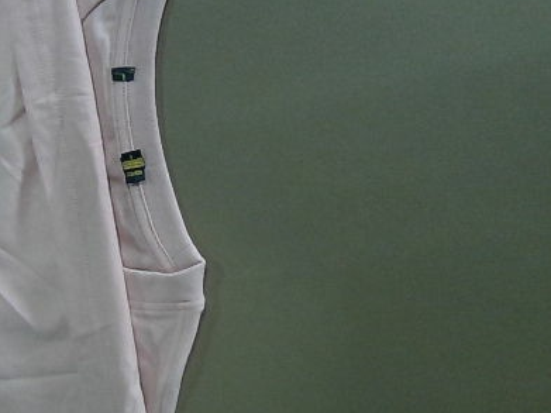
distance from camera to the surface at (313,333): 31.9 centimeters.
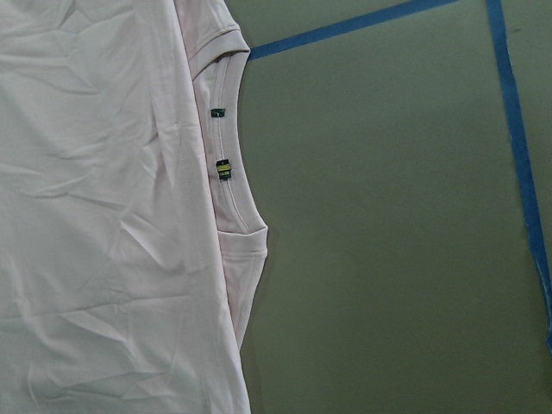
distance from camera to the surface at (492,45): 28.7 centimeters.
